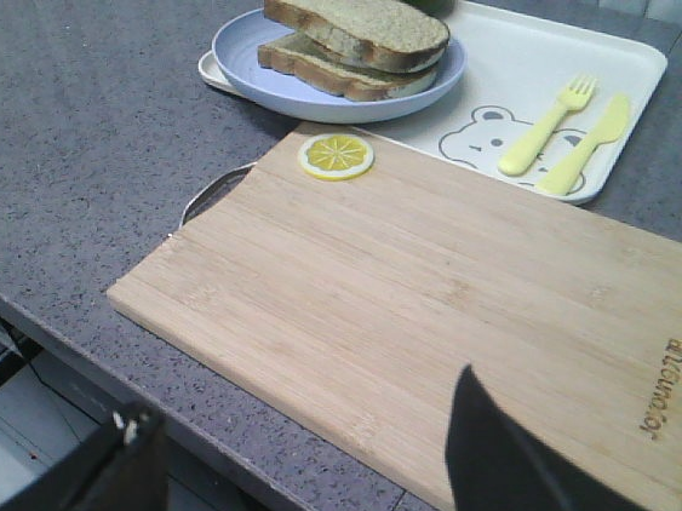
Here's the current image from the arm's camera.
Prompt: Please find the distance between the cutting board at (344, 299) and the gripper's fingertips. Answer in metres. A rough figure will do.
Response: 0.25

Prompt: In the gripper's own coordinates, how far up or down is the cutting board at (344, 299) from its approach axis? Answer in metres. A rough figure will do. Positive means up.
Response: -0.07

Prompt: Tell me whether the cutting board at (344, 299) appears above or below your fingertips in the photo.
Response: above

